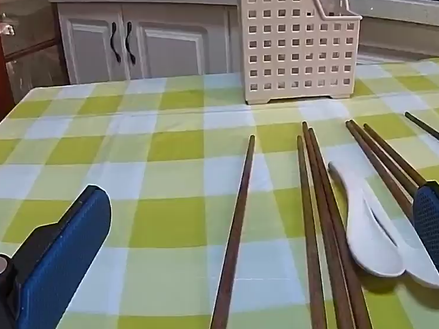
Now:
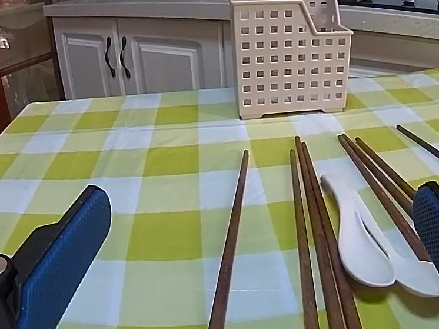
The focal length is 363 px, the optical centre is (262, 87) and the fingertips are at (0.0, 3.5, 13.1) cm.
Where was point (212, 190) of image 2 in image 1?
[217, 176]
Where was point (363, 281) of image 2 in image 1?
[372, 271]
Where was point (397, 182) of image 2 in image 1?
[406, 170]
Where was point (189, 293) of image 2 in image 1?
[193, 282]
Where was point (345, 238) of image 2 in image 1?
[353, 227]
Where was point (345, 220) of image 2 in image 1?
[353, 208]
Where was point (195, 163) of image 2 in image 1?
[200, 149]
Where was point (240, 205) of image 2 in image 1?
[246, 192]
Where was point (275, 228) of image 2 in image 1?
[281, 215]
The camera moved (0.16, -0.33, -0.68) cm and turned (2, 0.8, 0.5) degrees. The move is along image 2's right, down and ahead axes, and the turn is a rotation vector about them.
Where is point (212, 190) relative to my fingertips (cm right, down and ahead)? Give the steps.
In image 1: (217, 176)
Lens distortion: small
Corrected for the turn = (217, 176) rotated by (-2, -0.8, -0.5) degrees = (212, 190)
Shift in x = 212 - 212 = 0 px, too small to triangulate
Estimated depth ≈ 31.4 cm
Right of the camera ≈ -4.5 cm
Down from the camera ≈ 9.2 cm
Offset = (right, down, depth) - fingertips = (-4.5, 9.2, 31.4) - (0.0, 3.5, 13.1) = (-4.5, 5.7, 18.3) cm
Between the fingers? no
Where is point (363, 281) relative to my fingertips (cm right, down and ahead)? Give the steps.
In image 1: (372, 271)
Lens distortion: too large to triangulate
Estimated depth ≈ 18.5 cm
Right of the camera ≈ 5.9 cm
Down from the camera ≈ 11.4 cm
Offset = (right, down, depth) - fingertips = (5.9, 11.4, 18.5) - (0.0, 3.5, 13.1) = (5.9, 7.9, 5.4) cm
Between the fingers? no
